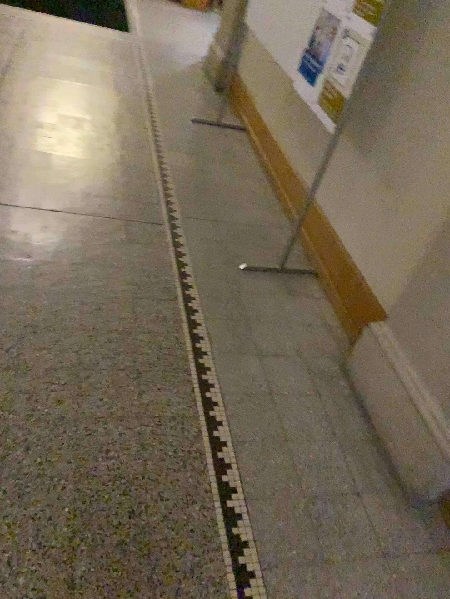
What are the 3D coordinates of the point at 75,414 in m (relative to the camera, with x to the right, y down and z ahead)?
(-0.48, 0.39, 1.59)

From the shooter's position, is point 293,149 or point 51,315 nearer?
point 51,315

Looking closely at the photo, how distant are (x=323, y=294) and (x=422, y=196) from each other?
722mm

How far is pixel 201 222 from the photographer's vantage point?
107 inches

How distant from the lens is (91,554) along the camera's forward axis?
4.19 ft

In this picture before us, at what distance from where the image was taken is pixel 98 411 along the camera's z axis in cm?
162

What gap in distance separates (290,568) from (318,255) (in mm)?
1612

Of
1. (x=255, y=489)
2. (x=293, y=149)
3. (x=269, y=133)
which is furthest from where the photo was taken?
(x=269, y=133)

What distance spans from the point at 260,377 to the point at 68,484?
2.66ft

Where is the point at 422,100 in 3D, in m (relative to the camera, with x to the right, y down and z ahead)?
(0.78, -0.76, 1.95)

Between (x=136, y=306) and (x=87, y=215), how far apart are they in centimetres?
69

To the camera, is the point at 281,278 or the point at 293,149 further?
the point at 293,149

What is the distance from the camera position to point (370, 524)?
61.3 inches

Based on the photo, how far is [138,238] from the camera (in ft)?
8.00

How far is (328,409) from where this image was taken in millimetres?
1885

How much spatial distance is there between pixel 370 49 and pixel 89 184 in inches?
61.2

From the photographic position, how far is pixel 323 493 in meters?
1.59

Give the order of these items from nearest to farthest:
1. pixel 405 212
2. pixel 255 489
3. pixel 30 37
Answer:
pixel 255 489 < pixel 405 212 < pixel 30 37

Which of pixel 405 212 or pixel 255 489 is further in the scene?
pixel 405 212

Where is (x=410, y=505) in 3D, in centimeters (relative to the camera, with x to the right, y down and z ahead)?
(62, 71, 164)

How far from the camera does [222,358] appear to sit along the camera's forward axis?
196 centimetres

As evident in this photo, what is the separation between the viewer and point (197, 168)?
10.5 ft

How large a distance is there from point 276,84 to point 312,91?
1.18 m
